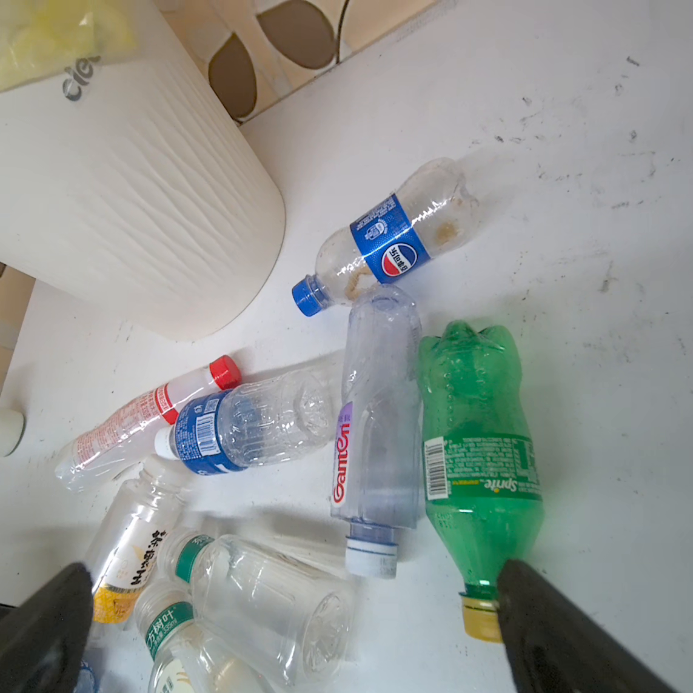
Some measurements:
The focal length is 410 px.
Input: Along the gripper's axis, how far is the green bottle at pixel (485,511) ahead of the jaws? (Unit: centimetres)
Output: roughly 8.9 centimetres
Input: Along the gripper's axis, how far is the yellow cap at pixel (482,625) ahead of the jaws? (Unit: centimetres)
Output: roughly 6.2 centimetres
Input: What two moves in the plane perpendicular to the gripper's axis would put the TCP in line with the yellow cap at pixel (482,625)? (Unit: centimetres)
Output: right 9.4 centimetres; down 11.7 centimetres
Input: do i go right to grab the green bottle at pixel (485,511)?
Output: yes
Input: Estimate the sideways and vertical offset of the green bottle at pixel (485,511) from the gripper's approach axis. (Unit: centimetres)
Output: right 9.8 centimetres; down 7.4 centimetres
